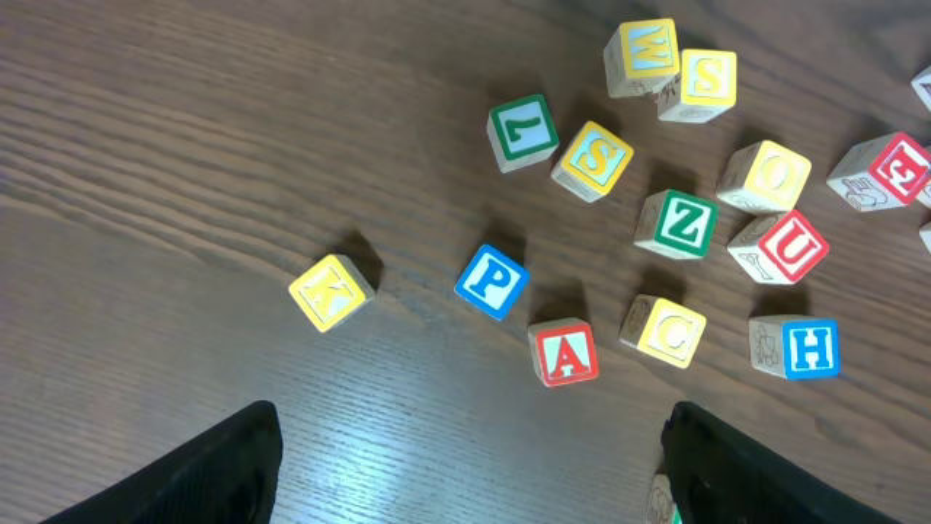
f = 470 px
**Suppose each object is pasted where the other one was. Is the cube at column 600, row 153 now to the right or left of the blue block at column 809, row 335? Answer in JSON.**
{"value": "right"}

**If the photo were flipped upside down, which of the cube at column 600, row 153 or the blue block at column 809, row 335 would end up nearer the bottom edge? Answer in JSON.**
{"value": "the cube"}

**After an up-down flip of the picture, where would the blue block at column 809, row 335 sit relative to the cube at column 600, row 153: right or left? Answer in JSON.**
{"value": "right"}

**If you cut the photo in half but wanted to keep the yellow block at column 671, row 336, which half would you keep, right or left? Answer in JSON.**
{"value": "right"}

